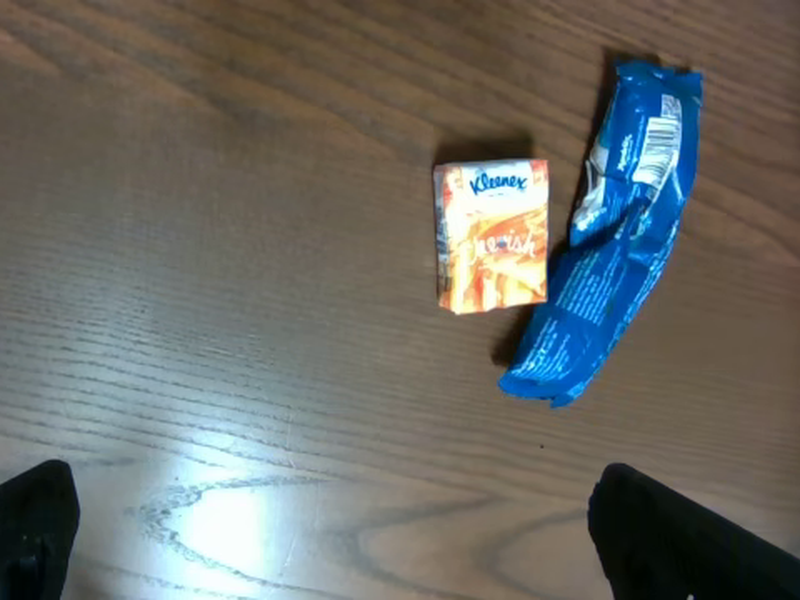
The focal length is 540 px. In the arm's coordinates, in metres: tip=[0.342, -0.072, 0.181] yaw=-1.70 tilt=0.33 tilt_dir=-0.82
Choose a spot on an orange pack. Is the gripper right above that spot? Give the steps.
Orange pack: pixel (490, 194)
Going straight down, the gripper lands at: (249, 293)
Offset right in the picture ~ 0.113 m
Offset up in the picture ~ 0.051 m
Picture right, in the arm's axes = (cos(yaw), sin(yaw)) = (cos(-1.70), sin(-1.70)) = (-0.129, -0.992)
Picture up, in the arm's axes = (-sin(yaw), cos(yaw)) = (0.992, -0.129)
Move = offset right * picture right + offset up * picture up = 0.113 * (-0.129, -0.992) + 0.051 * (0.992, -0.129) = (0.036, -0.119) m
New position = tip + move = (0.342, -0.072) + (0.036, -0.119) = (0.378, -0.191) m
Distance to move = sqrt(0.036**2 + (-0.119)**2) = 0.124 m
Lined up (within 0.02 m)? 0.124 >= 0.02, so no
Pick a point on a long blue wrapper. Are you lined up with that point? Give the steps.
Long blue wrapper: pixel (644, 155)
Going straight down, the gripper lands at: (249, 293)
Offset right in the picture ~ 0.193 m
Offset up in the picture ~ 0.072 m
Picture right, in the arm's axes = (cos(yaw), sin(yaw)) = (cos(-1.70), sin(-1.70)) = (-0.129, -0.992)
Picture up, in the arm's axes = (-sin(yaw), cos(yaw)) = (0.992, -0.129)
Move = offset right * picture right + offset up * picture up = 0.193 * (-0.129, -0.992) + 0.072 * (0.992, -0.129) = (0.047, -0.201) m
New position = tip + move = (0.342, -0.072) + (0.047, -0.201) = (0.389, -0.273) m
Distance to move = sqrt(0.047**2 + (-0.201)**2) = 0.206 m
Lined up (within 0.02 m)? 0.206 >= 0.02, so no
